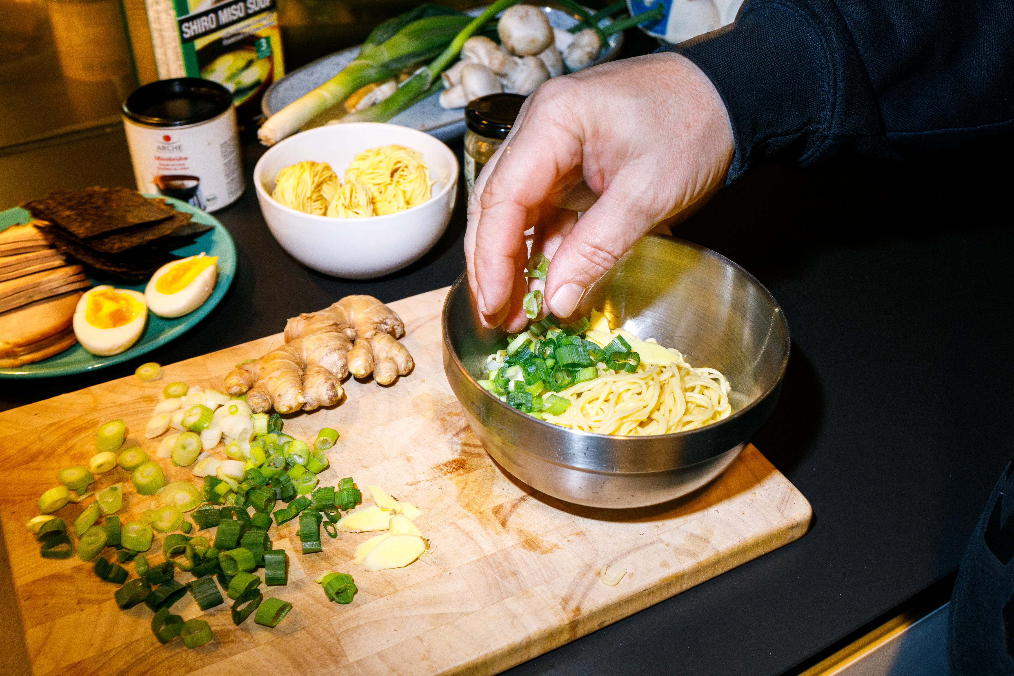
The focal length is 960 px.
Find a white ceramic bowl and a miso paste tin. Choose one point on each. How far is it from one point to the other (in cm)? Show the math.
White ceramic bowl: at (357, 234), depth ≈ 60.7 cm
Miso paste tin: at (184, 141), depth ≈ 65.6 cm
Difference across the image ≈ 14.4 cm
Depth difference = 65.6 - 60.7 = 4.9 cm
Distance = sqrt(difference across the image^2 + depth difference^2) = sqrt(14.4^2 + 4.9^2) = 15.2 cm
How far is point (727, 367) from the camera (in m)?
0.564
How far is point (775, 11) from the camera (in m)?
0.526
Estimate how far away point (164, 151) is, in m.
0.658
